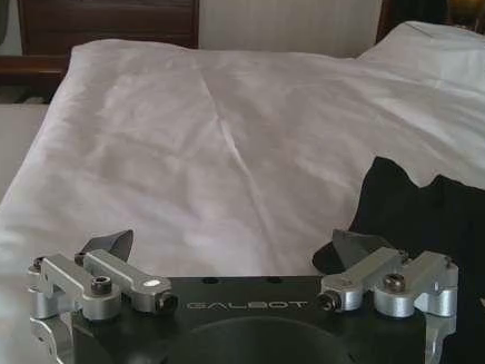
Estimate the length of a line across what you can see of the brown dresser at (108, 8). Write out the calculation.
True size ≈ 113.3 cm
Endpoints: (18, 8), (198, 8)
Size in pixels = 198 − 18 = 180 px
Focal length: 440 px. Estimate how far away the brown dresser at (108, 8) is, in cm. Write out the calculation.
Depth = focal length × true size ÷ size in pixels = 440 × 113.3 ÷ 180 = 277.0 cm
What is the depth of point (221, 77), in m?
1.08
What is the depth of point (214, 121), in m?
0.75
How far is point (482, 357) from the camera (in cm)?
29.3
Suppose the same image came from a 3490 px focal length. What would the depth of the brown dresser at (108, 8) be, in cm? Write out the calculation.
Depth = focal length × true size ÷ size in pixels = 3490 × 113.3 ÷ 180 = 2196.8 cm
